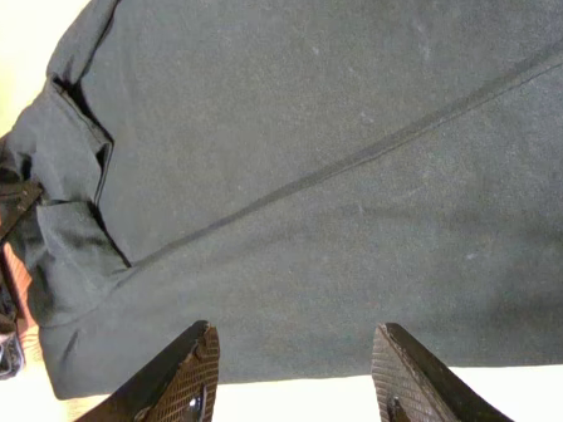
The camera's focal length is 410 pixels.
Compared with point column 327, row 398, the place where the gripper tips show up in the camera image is higher.
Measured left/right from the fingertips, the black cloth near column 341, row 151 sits 1.0 in right.
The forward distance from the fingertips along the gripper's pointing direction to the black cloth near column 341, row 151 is 6.0 in.
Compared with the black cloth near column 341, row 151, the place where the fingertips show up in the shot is lower.
